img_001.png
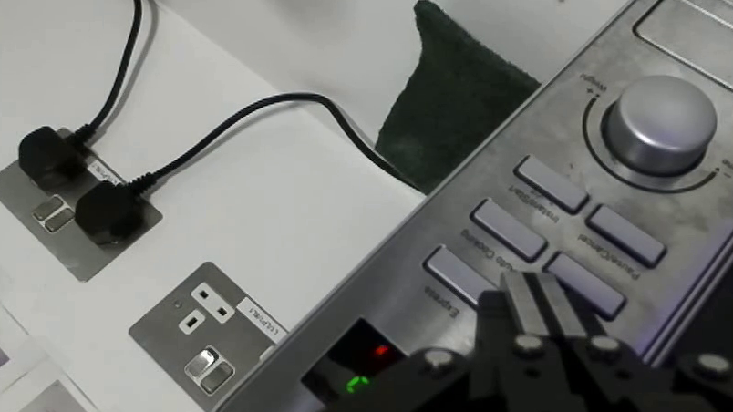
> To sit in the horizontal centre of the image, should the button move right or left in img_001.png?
left
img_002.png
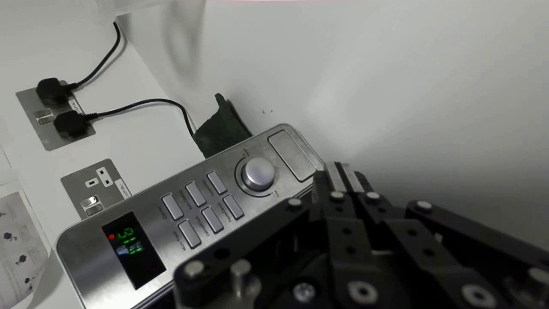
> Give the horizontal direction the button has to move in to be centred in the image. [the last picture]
right
